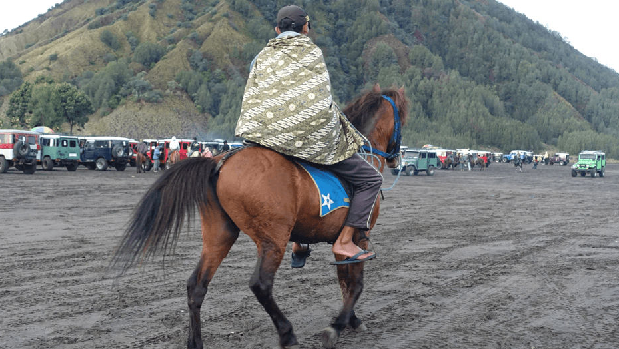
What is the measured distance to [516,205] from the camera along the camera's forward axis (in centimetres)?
1904

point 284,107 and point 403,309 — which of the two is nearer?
point 284,107

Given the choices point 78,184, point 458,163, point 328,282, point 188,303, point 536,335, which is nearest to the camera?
point 188,303

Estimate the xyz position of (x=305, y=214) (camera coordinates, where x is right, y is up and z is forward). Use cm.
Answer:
(-3, -31, 445)

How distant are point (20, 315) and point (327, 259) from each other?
4.31 metres

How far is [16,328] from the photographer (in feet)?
15.6

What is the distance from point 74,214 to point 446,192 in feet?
53.6

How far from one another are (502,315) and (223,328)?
2678 mm

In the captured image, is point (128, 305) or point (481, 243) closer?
point (128, 305)

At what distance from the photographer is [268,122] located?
4380 mm

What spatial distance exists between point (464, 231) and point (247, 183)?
29.0 feet

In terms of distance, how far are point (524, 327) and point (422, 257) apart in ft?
11.6

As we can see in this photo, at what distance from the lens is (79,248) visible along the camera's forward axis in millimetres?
8881

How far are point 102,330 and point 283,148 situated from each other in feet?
7.09

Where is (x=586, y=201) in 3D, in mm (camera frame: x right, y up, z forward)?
(10623, -1020, 21469)

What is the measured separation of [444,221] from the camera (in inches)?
549

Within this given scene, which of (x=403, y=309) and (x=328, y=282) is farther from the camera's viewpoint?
(x=328, y=282)

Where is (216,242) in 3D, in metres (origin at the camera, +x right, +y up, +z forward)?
(-0.69, -0.50, 4.23)

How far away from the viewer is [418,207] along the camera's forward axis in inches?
696

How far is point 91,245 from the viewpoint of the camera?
9168 mm

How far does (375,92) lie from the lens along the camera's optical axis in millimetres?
5532

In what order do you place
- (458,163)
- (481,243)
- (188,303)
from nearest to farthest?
(188,303) → (481,243) → (458,163)

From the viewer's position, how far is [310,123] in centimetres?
444
